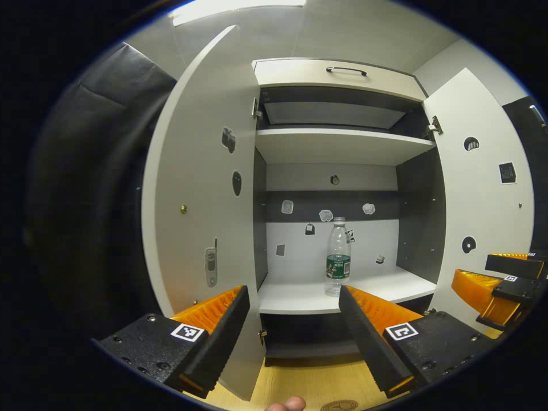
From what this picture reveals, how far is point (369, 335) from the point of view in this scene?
6.2 centimetres

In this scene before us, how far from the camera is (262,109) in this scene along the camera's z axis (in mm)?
460

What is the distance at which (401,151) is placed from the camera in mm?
420

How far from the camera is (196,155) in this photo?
6.04 inches

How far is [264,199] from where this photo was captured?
57.9 cm

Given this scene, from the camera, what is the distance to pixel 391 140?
0.357m

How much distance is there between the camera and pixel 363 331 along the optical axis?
71mm

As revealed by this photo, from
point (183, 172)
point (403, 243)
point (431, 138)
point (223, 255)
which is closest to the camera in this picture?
point (183, 172)

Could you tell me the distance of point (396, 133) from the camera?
0.521 meters

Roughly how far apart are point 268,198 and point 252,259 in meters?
0.324

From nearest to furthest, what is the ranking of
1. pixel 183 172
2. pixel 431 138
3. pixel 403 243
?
pixel 183 172
pixel 431 138
pixel 403 243

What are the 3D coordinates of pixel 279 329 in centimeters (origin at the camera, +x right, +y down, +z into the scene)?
(0.4, 46.1, 47.3)

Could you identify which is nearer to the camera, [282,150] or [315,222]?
[282,150]

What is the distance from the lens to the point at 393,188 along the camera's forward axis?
0.573 meters

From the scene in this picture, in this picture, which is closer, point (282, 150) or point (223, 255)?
point (223, 255)

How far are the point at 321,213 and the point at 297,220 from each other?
0.280 ft

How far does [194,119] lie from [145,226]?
114 mm

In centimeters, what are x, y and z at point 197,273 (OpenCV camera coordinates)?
(-7.1, 6.8, 14.5)

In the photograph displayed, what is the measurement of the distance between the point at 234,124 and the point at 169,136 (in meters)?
0.154

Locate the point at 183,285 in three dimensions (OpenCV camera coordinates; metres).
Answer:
(-0.075, 0.072, 0.121)

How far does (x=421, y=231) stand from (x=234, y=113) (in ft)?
1.941

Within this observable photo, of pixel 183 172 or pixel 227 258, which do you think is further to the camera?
pixel 227 258

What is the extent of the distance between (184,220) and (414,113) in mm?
658
